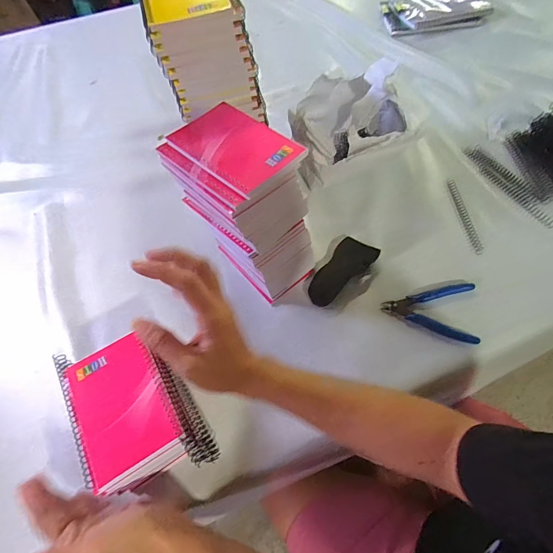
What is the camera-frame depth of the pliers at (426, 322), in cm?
46.8
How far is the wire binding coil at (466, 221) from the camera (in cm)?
54.0
